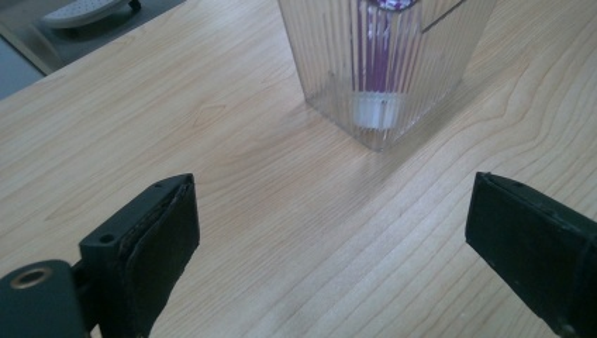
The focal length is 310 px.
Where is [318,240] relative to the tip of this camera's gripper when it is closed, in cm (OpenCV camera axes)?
(0.2, 3.6, 7.0)

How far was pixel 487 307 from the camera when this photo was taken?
0.151 metres

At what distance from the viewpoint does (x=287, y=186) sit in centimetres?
20.5

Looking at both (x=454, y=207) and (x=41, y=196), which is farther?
(x=41, y=196)

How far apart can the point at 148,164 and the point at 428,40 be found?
8.19 inches

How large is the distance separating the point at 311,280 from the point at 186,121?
0.165 metres

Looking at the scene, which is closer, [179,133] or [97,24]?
[179,133]

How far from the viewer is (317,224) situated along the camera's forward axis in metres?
0.187

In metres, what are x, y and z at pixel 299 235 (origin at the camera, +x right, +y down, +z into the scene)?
(0.001, 0.041, 0.185)

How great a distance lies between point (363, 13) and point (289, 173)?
0.358 ft

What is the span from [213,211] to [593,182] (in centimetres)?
23.0

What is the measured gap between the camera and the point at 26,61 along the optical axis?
1042mm

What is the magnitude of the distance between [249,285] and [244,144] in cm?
10.3

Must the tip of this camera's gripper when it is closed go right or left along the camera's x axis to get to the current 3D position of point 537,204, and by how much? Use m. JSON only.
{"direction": "right", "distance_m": 0.044}

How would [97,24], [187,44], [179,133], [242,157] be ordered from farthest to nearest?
1. [97,24]
2. [187,44]
3. [179,133]
4. [242,157]

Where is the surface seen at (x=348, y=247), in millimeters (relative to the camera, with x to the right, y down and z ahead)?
(30, 46, 177)

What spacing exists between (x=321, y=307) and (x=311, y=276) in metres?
0.017

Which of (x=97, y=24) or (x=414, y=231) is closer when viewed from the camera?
(x=414, y=231)

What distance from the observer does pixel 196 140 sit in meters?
0.241

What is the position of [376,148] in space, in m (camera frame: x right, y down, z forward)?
(0.054, -0.014, 0.208)

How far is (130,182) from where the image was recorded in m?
0.227

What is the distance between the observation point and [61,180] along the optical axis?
23.9 centimetres

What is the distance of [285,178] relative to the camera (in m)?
0.209

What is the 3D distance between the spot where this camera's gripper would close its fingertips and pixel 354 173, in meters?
0.094

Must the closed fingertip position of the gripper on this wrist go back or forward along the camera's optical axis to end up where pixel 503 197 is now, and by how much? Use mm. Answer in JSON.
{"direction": "back", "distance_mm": 36}

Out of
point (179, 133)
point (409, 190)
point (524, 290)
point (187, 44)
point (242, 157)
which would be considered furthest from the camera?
point (187, 44)

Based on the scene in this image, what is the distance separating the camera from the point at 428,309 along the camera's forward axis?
15.4cm
